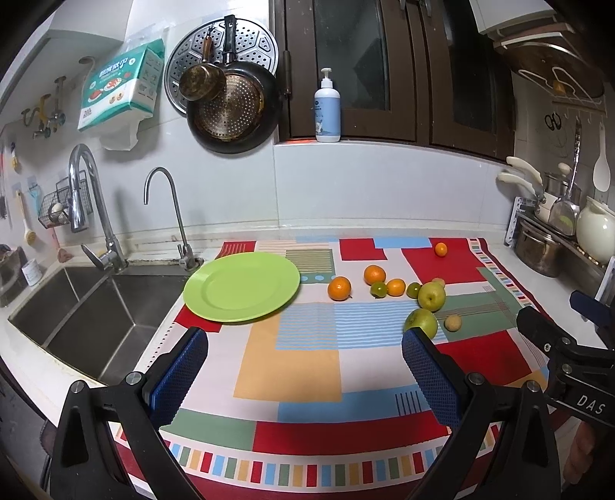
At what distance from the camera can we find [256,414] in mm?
219

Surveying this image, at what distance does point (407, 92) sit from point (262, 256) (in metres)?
0.56

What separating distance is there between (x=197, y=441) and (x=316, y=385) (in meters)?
0.16

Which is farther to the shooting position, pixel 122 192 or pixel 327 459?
pixel 122 192

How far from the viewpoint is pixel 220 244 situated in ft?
1.95

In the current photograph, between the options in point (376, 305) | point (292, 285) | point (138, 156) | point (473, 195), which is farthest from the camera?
point (473, 195)

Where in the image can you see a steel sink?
(88, 312)

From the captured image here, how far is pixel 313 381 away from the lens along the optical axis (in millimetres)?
258

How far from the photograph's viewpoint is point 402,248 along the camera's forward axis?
1.786 ft

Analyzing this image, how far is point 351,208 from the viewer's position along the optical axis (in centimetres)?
56.3

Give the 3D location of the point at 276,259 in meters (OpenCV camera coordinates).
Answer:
(-0.059, -0.004, 0.489)

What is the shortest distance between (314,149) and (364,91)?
0.23 metres

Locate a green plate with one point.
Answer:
(241, 287)

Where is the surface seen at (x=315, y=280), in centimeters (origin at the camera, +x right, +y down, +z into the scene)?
(2.1, 3.6, 45.2)

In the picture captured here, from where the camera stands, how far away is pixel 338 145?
48.7 centimetres

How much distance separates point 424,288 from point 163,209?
65.8cm

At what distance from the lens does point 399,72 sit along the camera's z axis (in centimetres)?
43.2

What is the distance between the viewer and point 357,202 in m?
0.55

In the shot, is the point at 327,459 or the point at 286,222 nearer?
the point at 327,459
